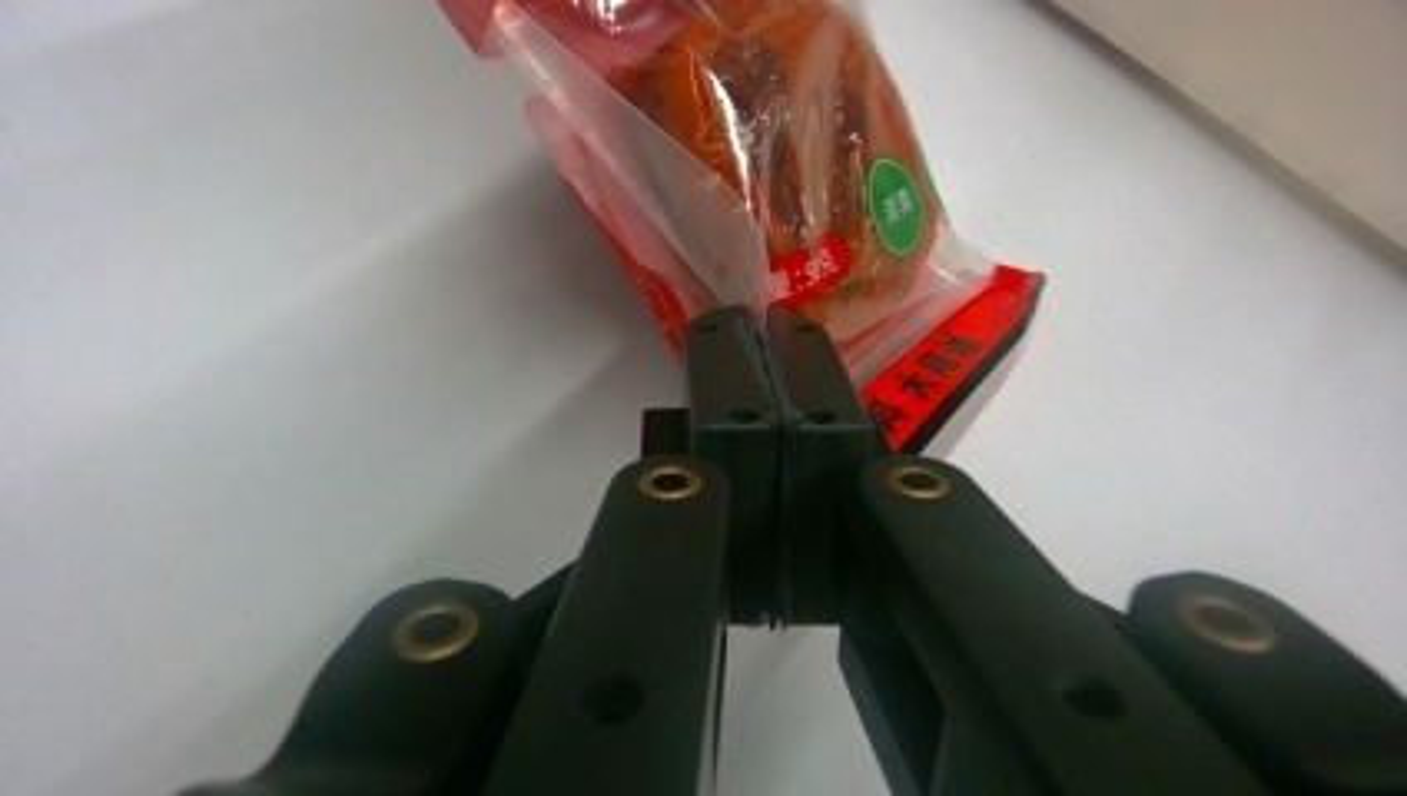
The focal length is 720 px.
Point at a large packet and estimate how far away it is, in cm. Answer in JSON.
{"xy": [715, 107], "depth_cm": 10.6}
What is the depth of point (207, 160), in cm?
13.1
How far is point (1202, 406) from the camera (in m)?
0.16
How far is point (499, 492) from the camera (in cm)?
11.5
